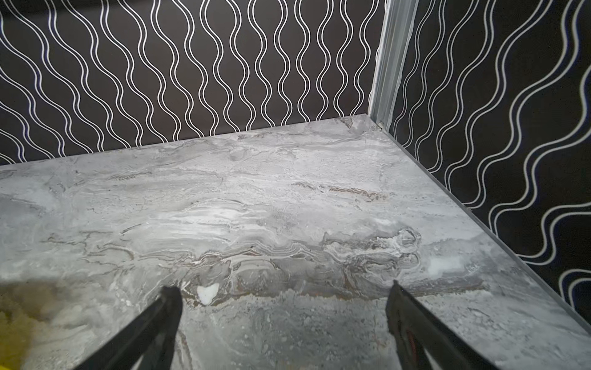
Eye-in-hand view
<question>From the camera's point of view, how much farther is point (261,112) than point (293,231)?
[A] 12.0cm [B] 21.9cm</question>
<answer>B</answer>
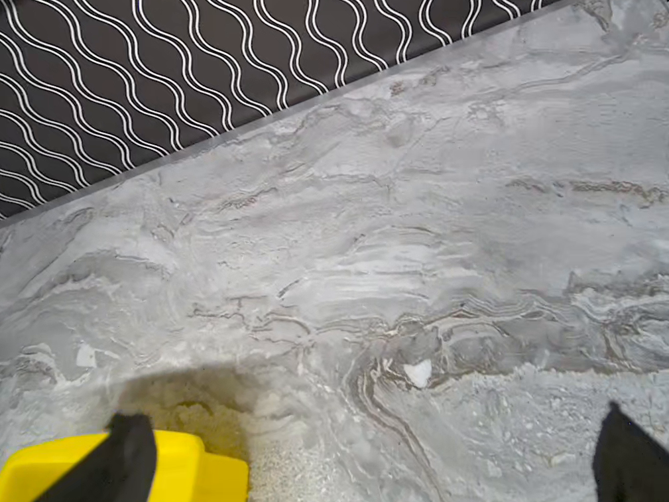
<question>From the camera's point of view, how much farther is point (441,44) than point (541,22)?
[A] 4.1cm [B] 2.5cm [C] 6.7cm</question>
<answer>C</answer>
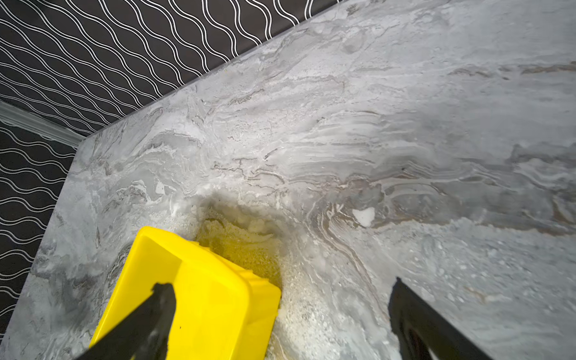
<question>From the camera's point of view, how much farther is point (245,38) than point (511,332)?
[A] 16.1cm [B] 26.9cm [C] 9.6cm [D] 5.8cm</question>
<answer>B</answer>
